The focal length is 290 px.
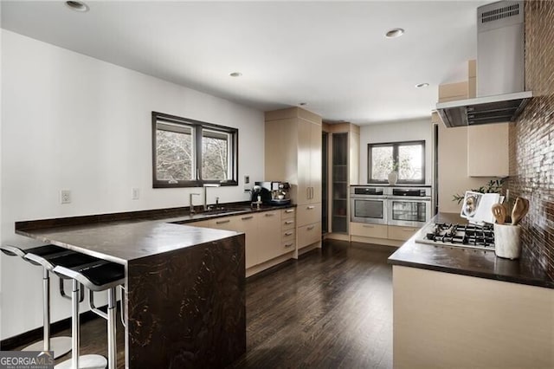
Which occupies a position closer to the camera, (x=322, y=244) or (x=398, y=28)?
(x=398, y=28)

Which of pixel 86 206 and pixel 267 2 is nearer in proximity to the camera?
pixel 267 2

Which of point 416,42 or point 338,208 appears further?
point 338,208

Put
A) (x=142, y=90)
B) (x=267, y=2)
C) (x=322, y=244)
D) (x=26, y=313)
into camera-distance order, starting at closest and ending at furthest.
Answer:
(x=267, y=2) < (x=26, y=313) < (x=142, y=90) < (x=322, y=244)

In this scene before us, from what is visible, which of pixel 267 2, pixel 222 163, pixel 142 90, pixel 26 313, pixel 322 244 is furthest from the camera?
pixel 322 244

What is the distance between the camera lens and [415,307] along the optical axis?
1.36m

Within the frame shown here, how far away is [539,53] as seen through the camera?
55.7 inches

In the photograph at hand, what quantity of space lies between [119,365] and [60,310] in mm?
899

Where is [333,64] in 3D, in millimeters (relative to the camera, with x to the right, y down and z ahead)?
(556, -1176, 2814)

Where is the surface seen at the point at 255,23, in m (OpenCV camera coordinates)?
(-0.15, -1.16, 2.08)

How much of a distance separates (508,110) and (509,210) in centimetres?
73

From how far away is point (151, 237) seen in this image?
74.2 inches

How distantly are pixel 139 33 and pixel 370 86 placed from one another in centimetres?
253

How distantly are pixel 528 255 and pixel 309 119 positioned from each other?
3.75 meters

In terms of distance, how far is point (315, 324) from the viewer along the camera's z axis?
2451 mm

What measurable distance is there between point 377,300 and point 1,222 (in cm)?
331

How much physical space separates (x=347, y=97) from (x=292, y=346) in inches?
123

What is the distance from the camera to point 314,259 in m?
4.54

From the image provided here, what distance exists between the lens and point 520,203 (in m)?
1.34

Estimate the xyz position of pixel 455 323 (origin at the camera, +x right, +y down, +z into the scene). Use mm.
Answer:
(795, 618, 1276)

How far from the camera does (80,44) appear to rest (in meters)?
2.39

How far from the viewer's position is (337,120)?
5.61 m

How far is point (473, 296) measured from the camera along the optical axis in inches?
48.8
